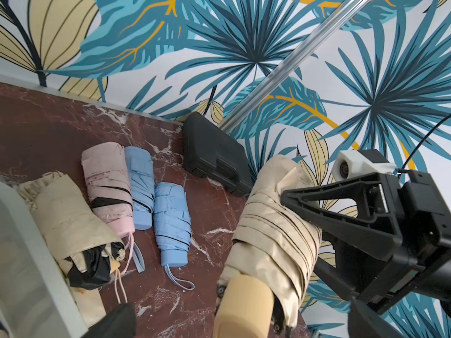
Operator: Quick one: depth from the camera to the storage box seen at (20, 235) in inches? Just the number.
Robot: 6.9
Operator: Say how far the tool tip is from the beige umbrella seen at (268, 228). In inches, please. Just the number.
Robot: 2.9
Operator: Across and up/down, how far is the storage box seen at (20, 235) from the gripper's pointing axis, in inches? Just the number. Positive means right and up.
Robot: (-6.8, -0.9)
